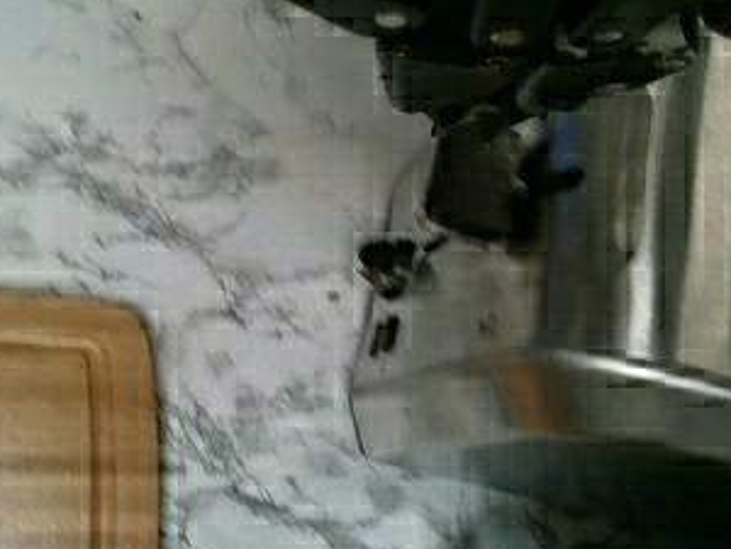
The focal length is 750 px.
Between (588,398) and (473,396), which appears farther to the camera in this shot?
(473,396)

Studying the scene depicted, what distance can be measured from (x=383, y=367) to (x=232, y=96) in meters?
0.163

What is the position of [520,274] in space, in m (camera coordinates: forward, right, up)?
(0.223, 0.045, 0.000)

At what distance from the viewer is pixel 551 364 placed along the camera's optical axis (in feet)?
0.687

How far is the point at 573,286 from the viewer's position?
0.211m

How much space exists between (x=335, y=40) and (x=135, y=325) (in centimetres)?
18.6

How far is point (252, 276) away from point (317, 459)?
0.298 ft

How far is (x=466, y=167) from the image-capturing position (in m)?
0.219

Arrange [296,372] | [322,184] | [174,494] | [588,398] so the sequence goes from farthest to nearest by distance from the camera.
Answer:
[322,184] > [296,372] > [174,494] > [588,398]

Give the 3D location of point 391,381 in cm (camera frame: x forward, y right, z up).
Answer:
(29.2, 1.0, -4.2)

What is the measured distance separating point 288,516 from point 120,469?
79mm

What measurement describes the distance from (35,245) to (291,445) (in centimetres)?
14.6

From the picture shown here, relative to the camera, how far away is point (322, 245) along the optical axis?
1.223 feet

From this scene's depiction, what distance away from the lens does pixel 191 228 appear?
35.3 cm

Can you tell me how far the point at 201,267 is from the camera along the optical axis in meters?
0.351

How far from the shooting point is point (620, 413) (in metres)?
0.200

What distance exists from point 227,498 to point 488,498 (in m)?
0.126

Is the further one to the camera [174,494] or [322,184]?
[322,184]

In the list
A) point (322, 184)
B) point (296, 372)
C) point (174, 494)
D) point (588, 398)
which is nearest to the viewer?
point (588, 398)

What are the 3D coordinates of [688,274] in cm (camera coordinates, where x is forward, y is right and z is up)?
(20.5, 8.6, 0.0)

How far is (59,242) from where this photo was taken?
33.2cm

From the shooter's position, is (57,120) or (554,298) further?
(57,120)

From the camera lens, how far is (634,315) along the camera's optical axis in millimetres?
203
